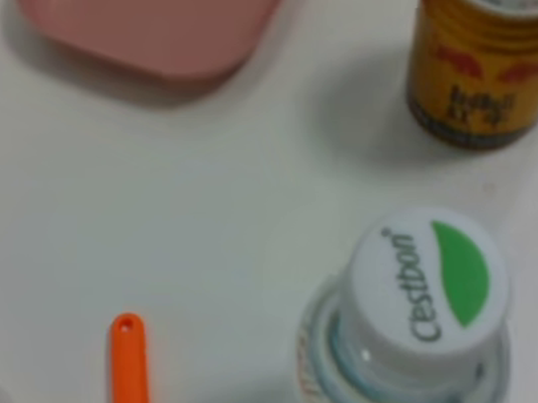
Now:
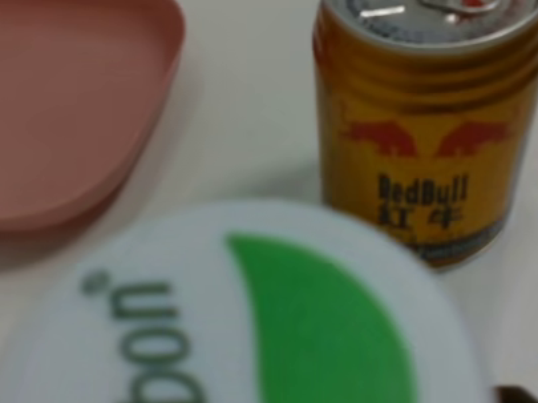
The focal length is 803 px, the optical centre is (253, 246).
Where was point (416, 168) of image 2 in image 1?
[480, 85]
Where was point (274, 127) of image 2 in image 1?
[380, 9]
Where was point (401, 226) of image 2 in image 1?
[462, 121]
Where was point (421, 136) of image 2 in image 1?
[487, 66]
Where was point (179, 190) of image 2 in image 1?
[299, 58]
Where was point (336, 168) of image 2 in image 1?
[422, 71]
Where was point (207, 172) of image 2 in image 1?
[322, 44]
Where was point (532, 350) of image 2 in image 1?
out of view
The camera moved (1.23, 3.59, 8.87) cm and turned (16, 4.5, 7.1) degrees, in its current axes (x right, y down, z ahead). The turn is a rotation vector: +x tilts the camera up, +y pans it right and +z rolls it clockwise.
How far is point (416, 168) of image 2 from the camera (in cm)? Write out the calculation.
In image 1: (480, 85)
Lens distortion: small
Corrected for the turn = (480, 85) rotated by (-16, -4.5, -7.1) degrees = (402, 290)
Shift in y = 290 - 168 = 122 px
Pixels from centre = 290 - 246 = 44 px
Depth = (focal length · move down - pixels from centre · move ahead) / shift = (803 · 3.59 - 44 · 8.87) / 122 = (2882.77 - 390.28) / 122 = 2492.49 / 122 = 20.4 cm
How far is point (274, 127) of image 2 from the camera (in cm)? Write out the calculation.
In image 1: (380, 9)
Lens distortion: small
Corrected for the turn = (380, 9) rotated by (-16, -4.5, -7.1) degrees = (297, 231)
Shift in y = 231 - 127 = 104 px
Pixels from centre = 231 - 246 = -15 px
Depth = (focal length · move down - pixels from centre · move ahead) / shift = (803 · 3.59 - (-15) · 8.87) / 104 = (2882.77 - (-133.05)) / 104 = 3015.82 / 104 = 29.0 cm
